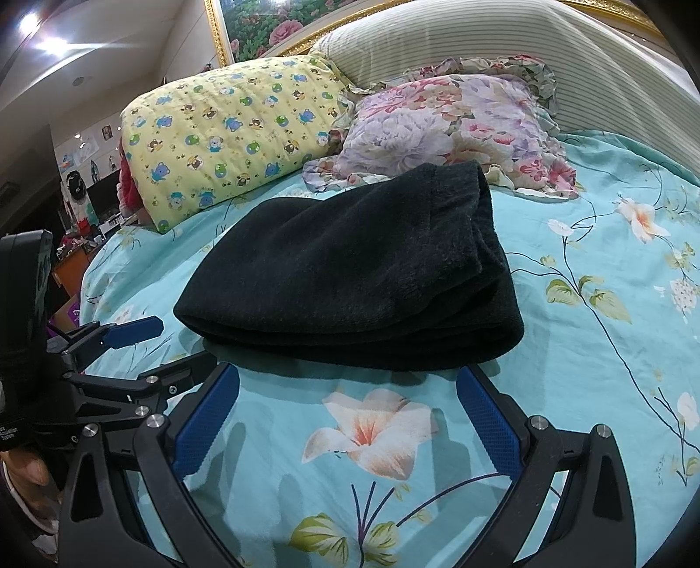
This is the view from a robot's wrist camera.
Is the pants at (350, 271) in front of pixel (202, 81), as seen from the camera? Yes
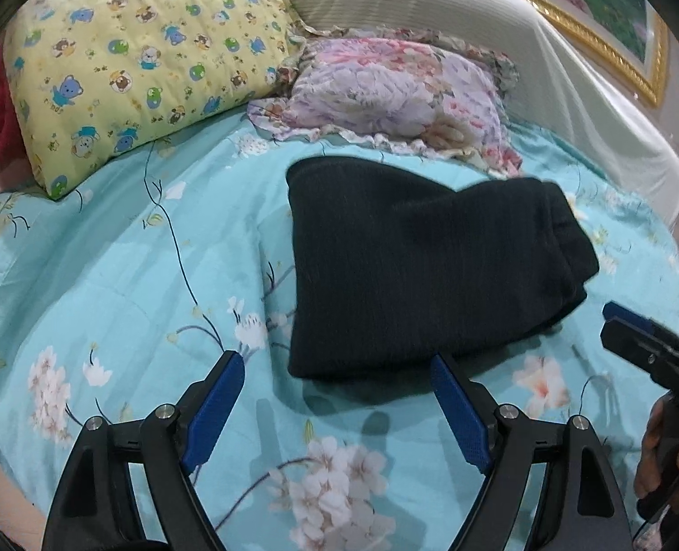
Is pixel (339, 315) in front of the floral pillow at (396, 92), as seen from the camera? Yes
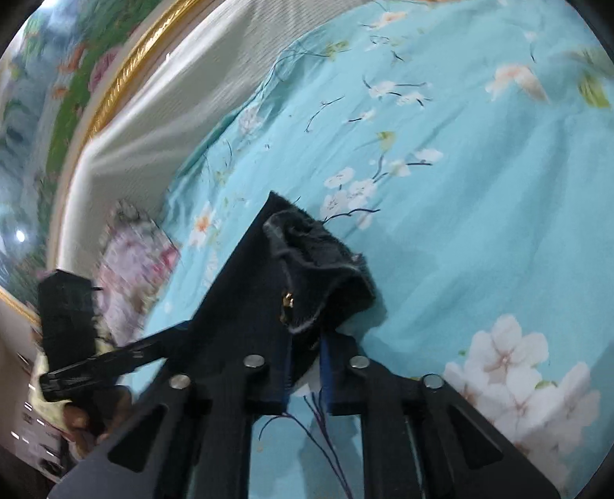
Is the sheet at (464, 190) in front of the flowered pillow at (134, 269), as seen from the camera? Yes
